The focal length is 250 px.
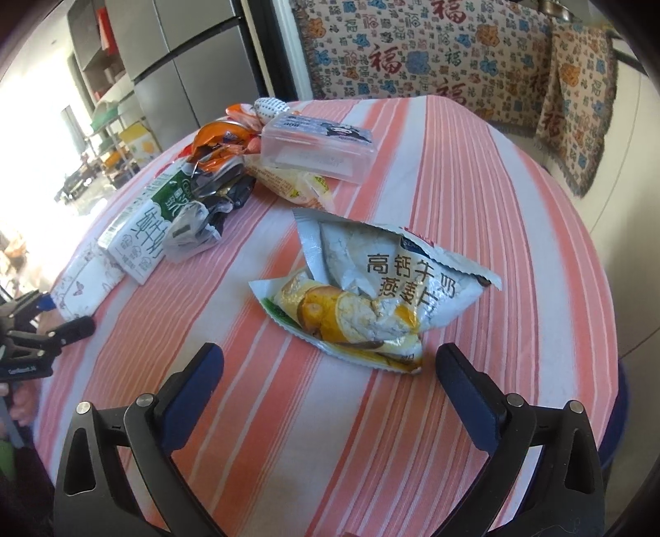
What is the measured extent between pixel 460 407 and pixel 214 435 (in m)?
0.11

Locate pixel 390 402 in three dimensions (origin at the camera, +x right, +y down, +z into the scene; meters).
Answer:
(0.028, 0.056, 0.100)

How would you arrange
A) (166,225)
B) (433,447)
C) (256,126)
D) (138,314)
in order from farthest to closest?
(256,126), (166,225), (138,314), (433,447)

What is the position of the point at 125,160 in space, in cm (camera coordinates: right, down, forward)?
(-159.2, -89.5, 139.0)

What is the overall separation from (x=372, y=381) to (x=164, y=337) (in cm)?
12.9

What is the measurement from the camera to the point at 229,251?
17.3 centimetres

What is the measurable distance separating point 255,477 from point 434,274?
118mm

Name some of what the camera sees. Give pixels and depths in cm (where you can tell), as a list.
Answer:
- foil wrapper [371, 289]: 10.2 cm
- clear box [318, 145]

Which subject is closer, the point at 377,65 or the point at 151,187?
the point at 151,187

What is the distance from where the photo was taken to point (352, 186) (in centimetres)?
19.1

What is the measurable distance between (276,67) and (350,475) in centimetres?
108.2

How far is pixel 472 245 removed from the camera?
13.4 cm

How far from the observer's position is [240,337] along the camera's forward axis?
0.429 feet

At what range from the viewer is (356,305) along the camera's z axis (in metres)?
0.10

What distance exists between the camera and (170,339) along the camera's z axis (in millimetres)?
136

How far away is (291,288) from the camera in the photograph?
0.370ft

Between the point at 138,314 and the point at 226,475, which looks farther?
the point at 138,314

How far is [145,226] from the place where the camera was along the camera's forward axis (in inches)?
6.22
